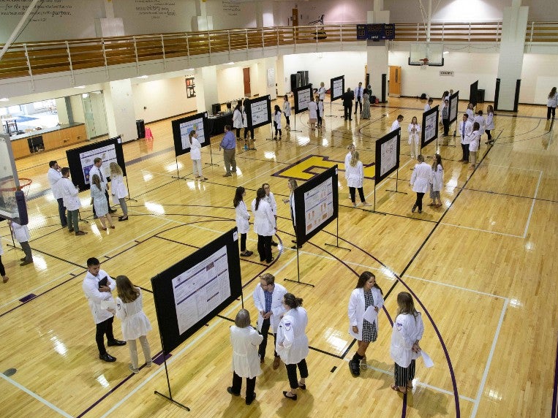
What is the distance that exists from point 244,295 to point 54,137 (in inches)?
595

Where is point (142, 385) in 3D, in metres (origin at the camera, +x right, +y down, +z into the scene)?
(-1.92, 2.49, 6.98)

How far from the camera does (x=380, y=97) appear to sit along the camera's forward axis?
1089 inches

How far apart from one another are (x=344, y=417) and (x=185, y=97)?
23249mm

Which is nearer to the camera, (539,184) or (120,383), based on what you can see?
(120,383)

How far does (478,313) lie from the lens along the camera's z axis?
833 centimetres

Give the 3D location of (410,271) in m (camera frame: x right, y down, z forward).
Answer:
(2.57, 1.22, 9.73)

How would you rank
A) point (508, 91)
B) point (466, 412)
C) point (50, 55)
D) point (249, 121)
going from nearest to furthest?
point (466, 412), point (50, 55), point (249, 121), point (508, 91)

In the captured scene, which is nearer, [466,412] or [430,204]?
[466,412]

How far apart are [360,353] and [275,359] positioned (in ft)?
3.97

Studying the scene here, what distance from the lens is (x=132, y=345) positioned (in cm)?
693

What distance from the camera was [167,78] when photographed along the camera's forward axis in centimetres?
2538

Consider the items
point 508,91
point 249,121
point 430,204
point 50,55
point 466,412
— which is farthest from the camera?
point 508,91

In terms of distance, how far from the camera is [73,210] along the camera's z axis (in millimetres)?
11762

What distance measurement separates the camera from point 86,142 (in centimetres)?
2177

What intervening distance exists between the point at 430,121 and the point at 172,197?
8.10 m

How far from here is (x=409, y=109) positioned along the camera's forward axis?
25.8 metres

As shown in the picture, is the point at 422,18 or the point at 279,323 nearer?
the point at 279,323

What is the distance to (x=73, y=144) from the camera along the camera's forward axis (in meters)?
21.2

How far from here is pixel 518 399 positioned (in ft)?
21.2

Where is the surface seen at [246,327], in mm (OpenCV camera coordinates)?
(-389, 1393, 5848)

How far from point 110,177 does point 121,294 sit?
722 cm

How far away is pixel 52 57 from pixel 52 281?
907 centimetres
